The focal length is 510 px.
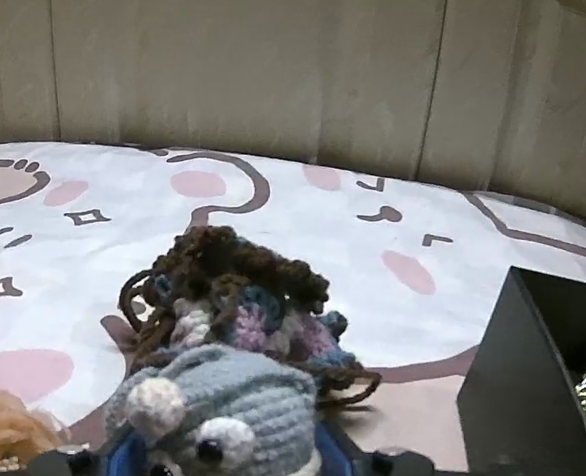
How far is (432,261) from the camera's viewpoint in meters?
0.331

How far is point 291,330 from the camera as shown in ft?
0.619

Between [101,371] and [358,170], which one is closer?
[101,371]

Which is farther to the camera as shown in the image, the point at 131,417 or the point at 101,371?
the point at 101,371

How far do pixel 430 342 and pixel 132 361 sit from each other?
0.484 feet

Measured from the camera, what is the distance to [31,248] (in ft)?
0.938

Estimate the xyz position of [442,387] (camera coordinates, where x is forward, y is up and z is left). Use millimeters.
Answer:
(221, -67, -71)

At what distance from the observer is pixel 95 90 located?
0.445 meters

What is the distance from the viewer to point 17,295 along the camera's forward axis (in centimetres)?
24.1

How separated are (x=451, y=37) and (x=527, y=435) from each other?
0.347 meters

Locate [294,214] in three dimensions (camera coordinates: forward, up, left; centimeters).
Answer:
(36.4, 1.7, -0.1)

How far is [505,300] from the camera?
184 millimetres

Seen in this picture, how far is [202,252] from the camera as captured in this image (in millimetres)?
188

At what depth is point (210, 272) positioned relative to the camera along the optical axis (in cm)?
18.7

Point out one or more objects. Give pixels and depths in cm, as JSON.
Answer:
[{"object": "cartoon-print mat", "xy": [157, 214], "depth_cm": 34.2}]

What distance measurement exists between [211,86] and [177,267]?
279 mm

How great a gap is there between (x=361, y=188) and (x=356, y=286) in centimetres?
14.1

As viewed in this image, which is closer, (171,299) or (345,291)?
(171,299)
